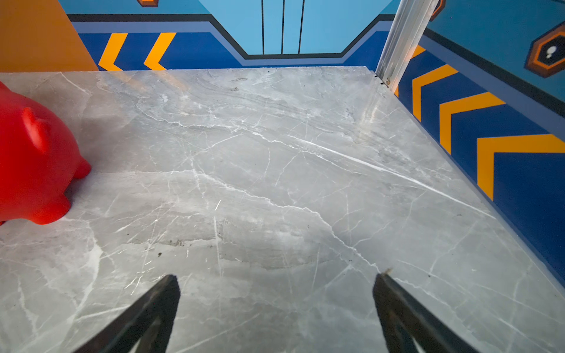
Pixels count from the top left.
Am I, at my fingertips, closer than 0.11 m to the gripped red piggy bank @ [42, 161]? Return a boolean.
false

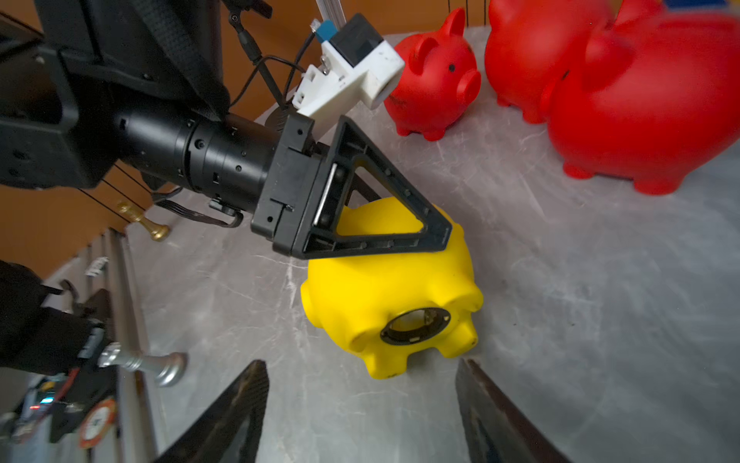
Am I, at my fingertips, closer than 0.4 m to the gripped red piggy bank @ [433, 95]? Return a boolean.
true

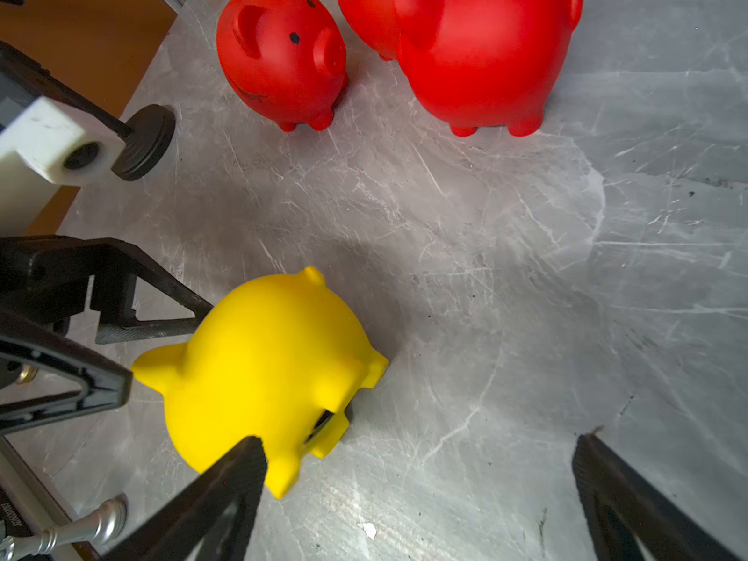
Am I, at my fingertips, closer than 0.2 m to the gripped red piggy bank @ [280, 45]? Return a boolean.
false

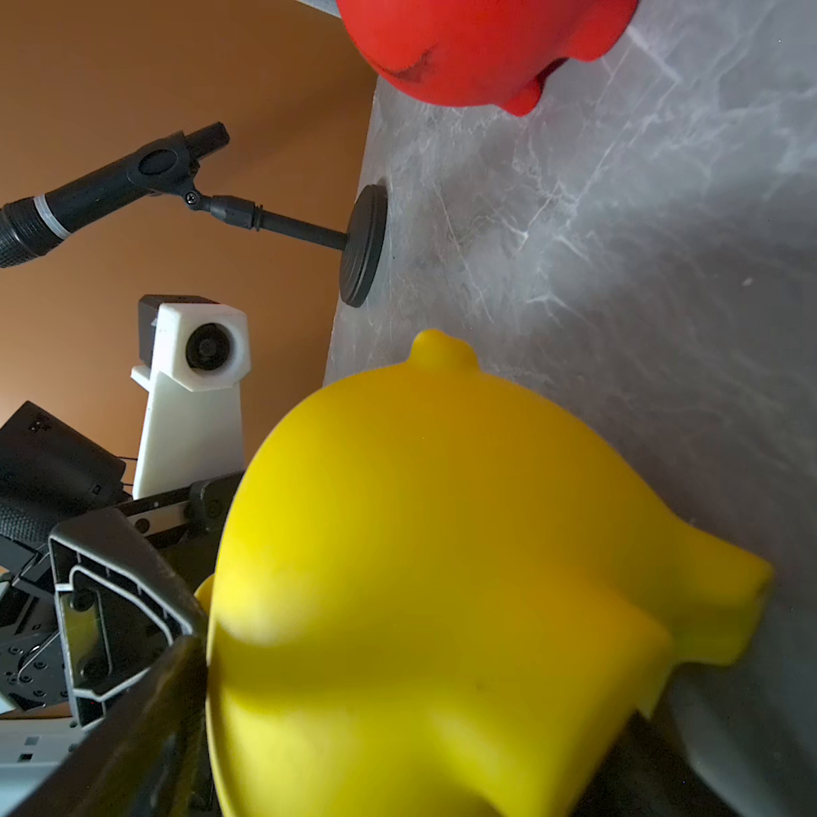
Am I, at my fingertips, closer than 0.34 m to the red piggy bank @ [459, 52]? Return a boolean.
true

